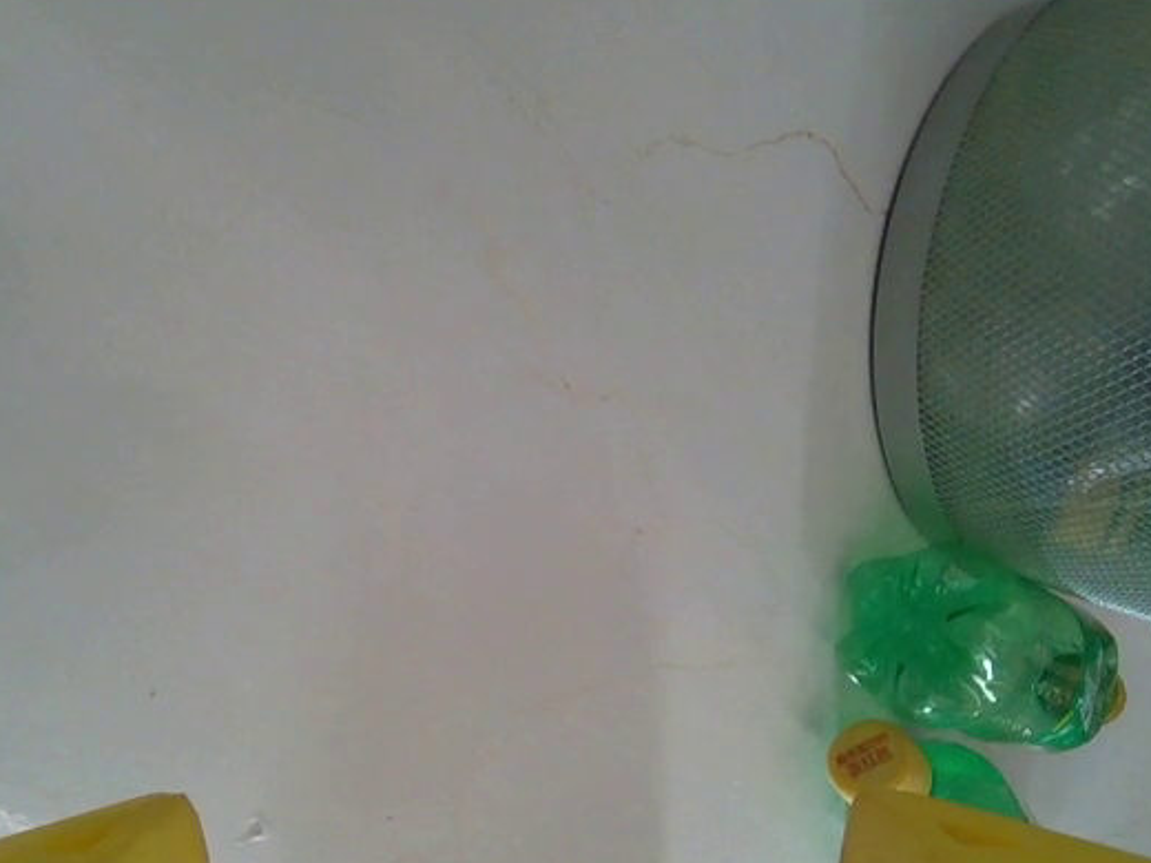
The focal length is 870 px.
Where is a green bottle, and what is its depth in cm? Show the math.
Location: (957, 642)
Edge pixels: (964, 733), (1002, 567)
Size in pixels = sqrt((1002 - 964)^2 + (733 - 567)^2) = 170 px
Real size: about 5.7 cm
Depth = focal length * real size / size in pixels = 870 * 5.7 / 170 = 29.2 cm
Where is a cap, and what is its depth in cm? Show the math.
Location: (873, 753)
Edge pixels: (827, 764), (924, 753)
Size in pixels = sqrt((924 - 827)^2 + (764 - 753)^2) = 98 px
Real size: about 3.1 cm
Depth = focal length * real size / size in pixels = 870 * 3.1 / 98 = 27.5 cm
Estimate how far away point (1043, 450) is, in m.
0.25
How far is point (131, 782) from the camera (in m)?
0.19
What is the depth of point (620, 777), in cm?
27.4
